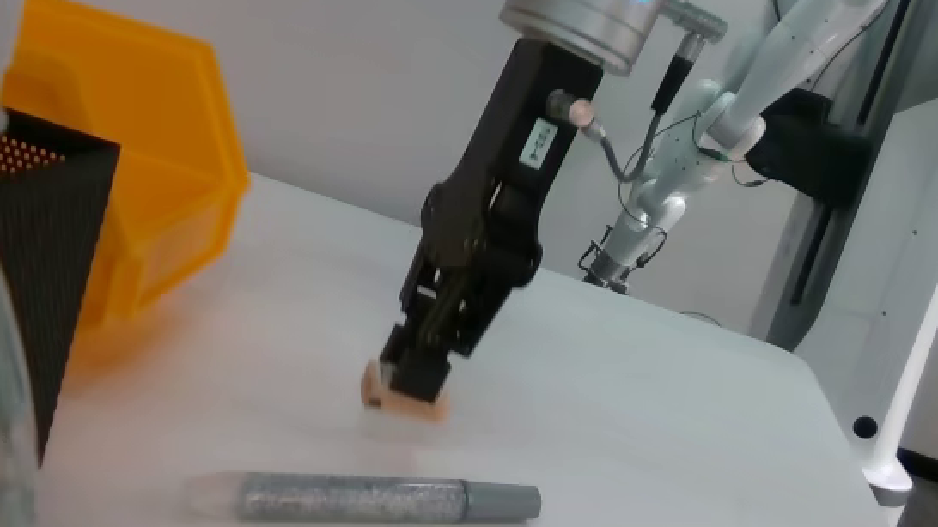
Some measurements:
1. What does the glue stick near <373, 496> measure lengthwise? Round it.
13 cm
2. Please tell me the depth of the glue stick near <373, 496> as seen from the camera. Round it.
36 cm
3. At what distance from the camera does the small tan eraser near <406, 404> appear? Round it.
43 cm
